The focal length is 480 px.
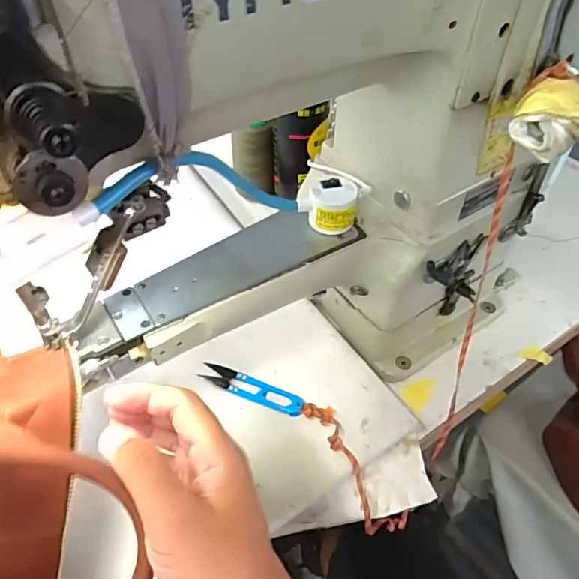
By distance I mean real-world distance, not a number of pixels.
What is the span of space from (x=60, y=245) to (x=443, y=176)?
24.8 cm

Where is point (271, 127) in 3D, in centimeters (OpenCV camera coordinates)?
(-2.2, -19.1, 56.5)

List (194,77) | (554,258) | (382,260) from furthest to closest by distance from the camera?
(554,258)
(382,260)
(194,77)

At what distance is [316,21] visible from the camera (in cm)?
22.1

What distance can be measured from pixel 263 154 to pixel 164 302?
0.318 m

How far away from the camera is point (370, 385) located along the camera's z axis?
429 mm

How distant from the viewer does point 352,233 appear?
1.227ft

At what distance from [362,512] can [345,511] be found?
0.045ft

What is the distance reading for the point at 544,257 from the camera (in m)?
0.577

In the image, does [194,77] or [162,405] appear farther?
[162,405]

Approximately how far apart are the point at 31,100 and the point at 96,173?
6.4cm

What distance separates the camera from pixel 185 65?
0.199 m

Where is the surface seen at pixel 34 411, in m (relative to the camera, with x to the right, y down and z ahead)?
(-0.141, 0.068, 0.265)

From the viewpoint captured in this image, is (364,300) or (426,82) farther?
(364,300)

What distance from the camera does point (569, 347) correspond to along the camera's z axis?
0.628m

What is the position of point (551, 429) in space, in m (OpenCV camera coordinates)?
(0.321, 0.171, 0.584)

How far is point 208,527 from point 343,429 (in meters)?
0.198

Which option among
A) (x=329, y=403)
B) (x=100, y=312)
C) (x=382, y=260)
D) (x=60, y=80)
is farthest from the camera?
(x=329, y=403)

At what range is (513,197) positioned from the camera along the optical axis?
0.399 metres

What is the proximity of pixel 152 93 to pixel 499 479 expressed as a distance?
64.3 cm

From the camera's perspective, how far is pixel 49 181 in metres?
0.184

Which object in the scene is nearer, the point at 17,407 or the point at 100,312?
the point at 17,407

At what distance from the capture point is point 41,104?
6.53 inches
